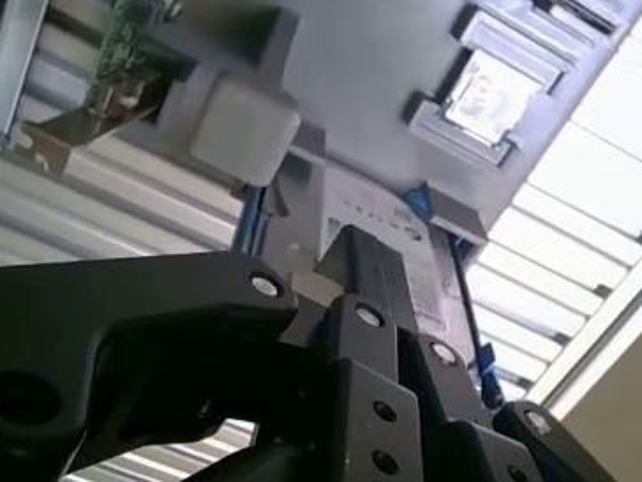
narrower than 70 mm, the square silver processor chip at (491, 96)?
Yes.

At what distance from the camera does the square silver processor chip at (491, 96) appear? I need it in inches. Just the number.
13.1

